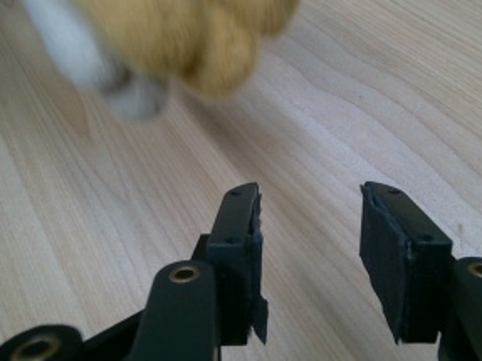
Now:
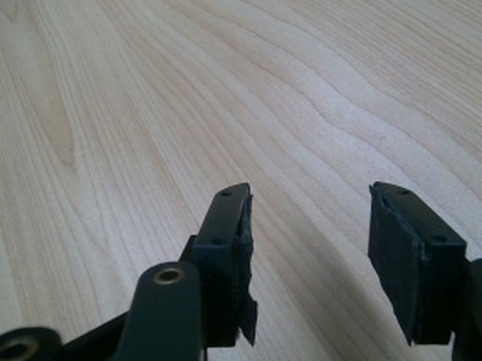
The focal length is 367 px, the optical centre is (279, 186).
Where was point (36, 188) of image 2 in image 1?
[55, 155]
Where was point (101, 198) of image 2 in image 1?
[118, 160]
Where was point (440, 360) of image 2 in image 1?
hidden
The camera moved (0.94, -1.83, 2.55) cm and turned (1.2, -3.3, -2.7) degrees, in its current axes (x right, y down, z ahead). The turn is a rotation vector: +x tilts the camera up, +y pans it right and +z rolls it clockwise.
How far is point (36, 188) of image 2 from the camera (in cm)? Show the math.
Same point in image 1: (55, 155)
Lens distortion: small
Without the rotation = (55, 155) rotated by (-1.2, 3.3, 2.7) degrees = (85, 154)
Disparity in x = 85 - 36 = 49 px
Pixels from centre = 85 - 279 = -194 px
Depth = (focal length · move right - pixels from centre · move ahead) / disparity = (367 · 0.94 - (-194) · 2.55) / 49 = (344.98 - (-494.7)) / 49 = 839.68 / 49 = 17.1 cm
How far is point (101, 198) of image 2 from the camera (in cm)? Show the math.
Same point in image 1: (118, 160)
Lens distortion: small
Without the rotation = (118, 160) rotated by (-1.2, 3.3, 2.7) degrees = (144, 161)
Disparity in x = 144 - 101 = 43 px
Pixels from centre = 144 - 279 = -135 px
Depth = (focal length · move right - pixels from centre · move ahead) / disparity = (367 · 0.94 - (-135) · 2.55) / 43 = (344.98 - (-344.25)) / 43 = 689.23 / 43 = 16.0 cm
